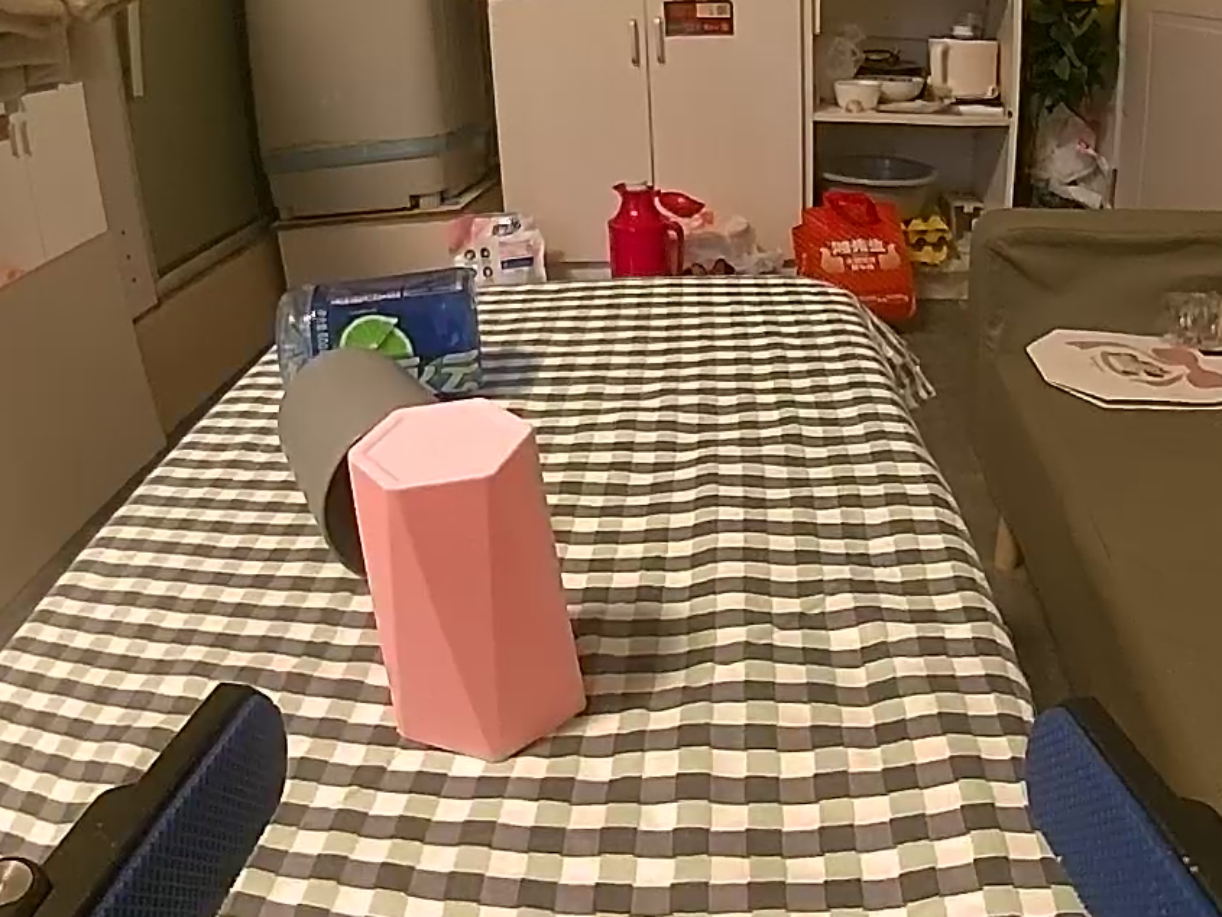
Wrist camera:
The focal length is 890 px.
**Question:** Is the breadth of the faceted pink cup smaller than 30 millimeters?
**Answer:** no

**Question:** Actual length of the faceted pink cup, please. Give it in millimeters. Reply in plain English.
**Answer:** Around 109 millimeters, longest side.

**Question:** How far away does the faceted pink cup sit from the point where this was shot, in millimeters? Reply in plain English.
**Answer:** The faceted pink cup sits about 235 millimeters away.

